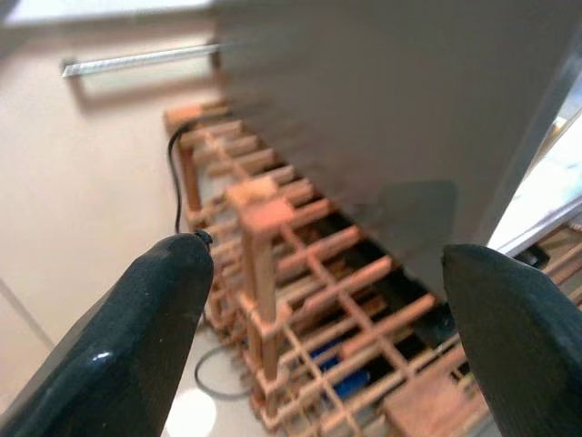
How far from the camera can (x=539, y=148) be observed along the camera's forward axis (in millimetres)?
201

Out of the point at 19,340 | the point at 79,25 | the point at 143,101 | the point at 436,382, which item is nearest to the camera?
the point at 436,382

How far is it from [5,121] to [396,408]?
1.676 feet

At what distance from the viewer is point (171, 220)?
644 mm

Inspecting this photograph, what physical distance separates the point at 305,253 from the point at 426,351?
9.13 inches

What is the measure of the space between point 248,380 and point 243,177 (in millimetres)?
606

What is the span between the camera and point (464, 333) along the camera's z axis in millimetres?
90

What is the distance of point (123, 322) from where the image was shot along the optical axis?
60mm

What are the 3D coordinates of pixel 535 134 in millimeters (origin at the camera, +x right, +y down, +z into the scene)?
(127, -45, 194)

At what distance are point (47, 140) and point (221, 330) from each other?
57.5cm

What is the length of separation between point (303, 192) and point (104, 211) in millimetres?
351

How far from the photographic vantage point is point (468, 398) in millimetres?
238

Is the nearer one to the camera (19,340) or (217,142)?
(217,142)

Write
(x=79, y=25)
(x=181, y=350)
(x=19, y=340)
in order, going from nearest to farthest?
(x=181, y=350)
(x=79, y=25)
(x=19, y=340)

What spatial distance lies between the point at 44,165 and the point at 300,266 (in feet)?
1.27

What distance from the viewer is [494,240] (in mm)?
294

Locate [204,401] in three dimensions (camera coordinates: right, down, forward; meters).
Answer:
(-0.205, 0.412, 0.829)

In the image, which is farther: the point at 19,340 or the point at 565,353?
the point at 19,340

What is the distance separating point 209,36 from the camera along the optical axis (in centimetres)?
49.6

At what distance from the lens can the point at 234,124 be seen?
1.701 ft

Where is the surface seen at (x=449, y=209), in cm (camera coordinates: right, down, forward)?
(10.8, -0.7, 25.6)

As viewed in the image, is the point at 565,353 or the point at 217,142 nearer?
the point at 565,353

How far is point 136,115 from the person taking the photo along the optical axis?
1.675ft
